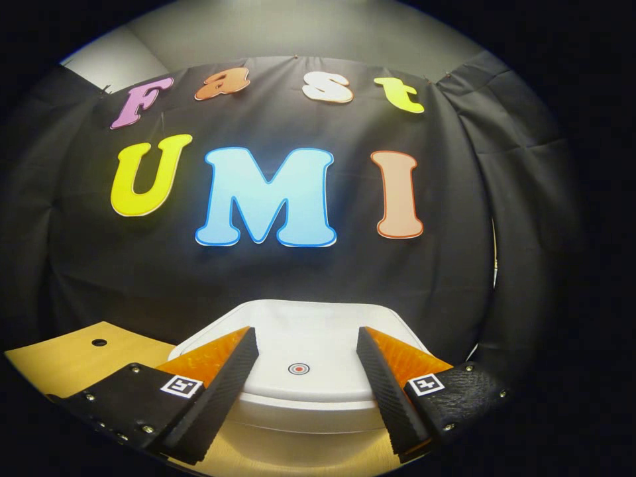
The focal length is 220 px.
Question: how far away is the spot at pixel x=436, y=168 from the camera in this shot
Answer: The spot at pixel x=436, y=168 lies at roughly 58.4 centimetres from the camera.

Question: What distance separates the spot at pixel x=381, y=146 from the camera?
Answer: The range from the camera to the spot at pixel x=381, y=146 is 57.1 centimetres.

Question: Looking at this photo, is the spot at pixel x=337, y=195 or the spot at pixel x=167, y=372 farther from where the picture was taken?
Answer: For the spot at pixel x=337, y=195 versus the spot at pixel x=167, y=372, the deeper object is the spot at pixel x=337, y=195.

Question: How far from the camera would you say the spot at pixel x=412, y=165 is?
Answer: The estimated depth of the spot at pixel x=412, y=165 from the camera is 57.5 centimetres.

Question: Estimate how far the spot at pixel x=242, y=231 lies from the spot at pixel x=409, y=313 in the physical scene.
Answer: The Euclidean distance from the spot at pixel x=409, y=313 to the spot at pixel x=242, y=231 measures 52.8 centimetres.

